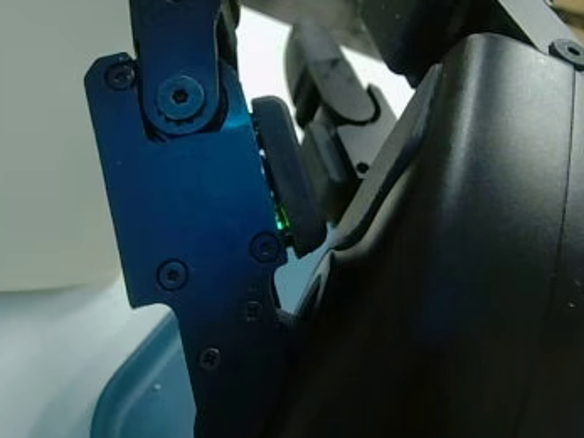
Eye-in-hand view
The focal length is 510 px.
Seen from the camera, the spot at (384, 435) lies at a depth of 0.056 m.
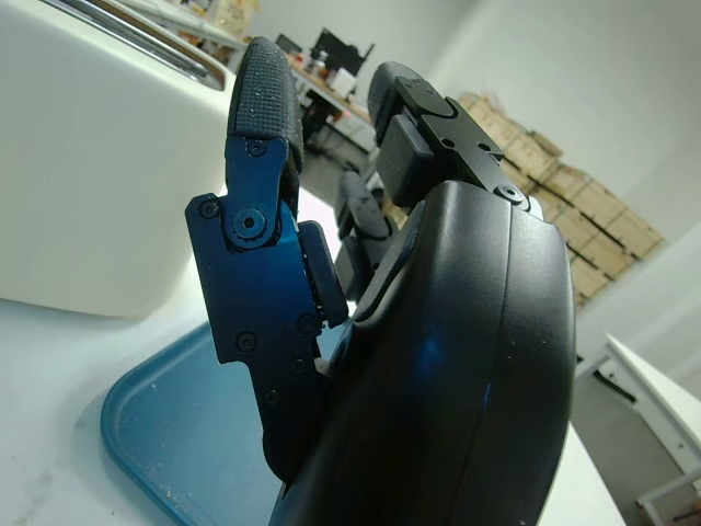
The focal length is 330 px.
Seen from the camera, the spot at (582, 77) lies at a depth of 2.920 m.
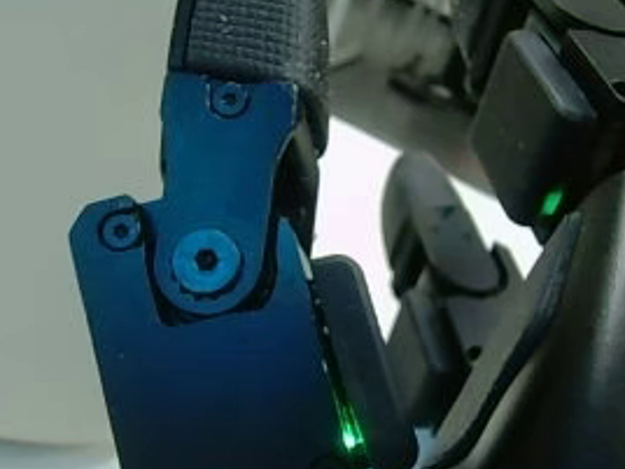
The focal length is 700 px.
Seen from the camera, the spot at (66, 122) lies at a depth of 0.181 m.
